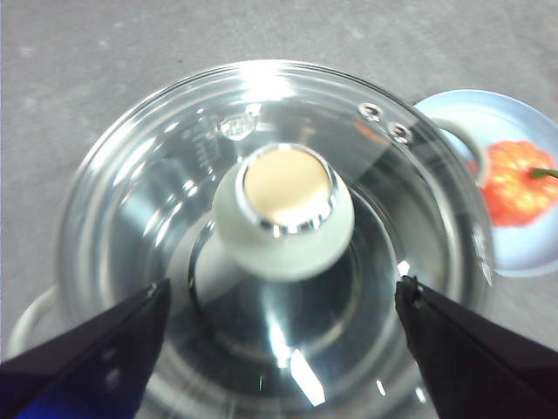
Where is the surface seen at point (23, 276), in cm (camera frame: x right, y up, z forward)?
(-22.9, -5.8, 34.7)

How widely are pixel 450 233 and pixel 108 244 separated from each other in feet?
0.682

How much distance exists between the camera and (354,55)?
0.477 metres

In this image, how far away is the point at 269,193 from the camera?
6.88 inches

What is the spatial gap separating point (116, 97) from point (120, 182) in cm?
22.1

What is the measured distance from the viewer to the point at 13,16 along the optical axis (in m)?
0.468

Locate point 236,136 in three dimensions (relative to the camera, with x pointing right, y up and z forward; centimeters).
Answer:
(-3.6, 5.4, 29.2)

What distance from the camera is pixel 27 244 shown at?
0.358 metres

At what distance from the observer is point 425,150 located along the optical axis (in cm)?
25.8

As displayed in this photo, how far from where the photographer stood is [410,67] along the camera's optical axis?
47.3 centimetres

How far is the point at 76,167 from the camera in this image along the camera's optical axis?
0.392 m

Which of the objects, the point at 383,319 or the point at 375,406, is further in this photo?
the point at 383,319

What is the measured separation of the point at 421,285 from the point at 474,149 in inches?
7.73

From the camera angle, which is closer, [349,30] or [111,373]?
[111,373]

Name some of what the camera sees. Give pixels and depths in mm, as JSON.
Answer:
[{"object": "knob", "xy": [285, 209], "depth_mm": 172}]

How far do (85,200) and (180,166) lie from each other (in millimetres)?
69

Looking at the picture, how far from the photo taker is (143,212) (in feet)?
0.880

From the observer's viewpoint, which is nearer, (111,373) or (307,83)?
(111,373)
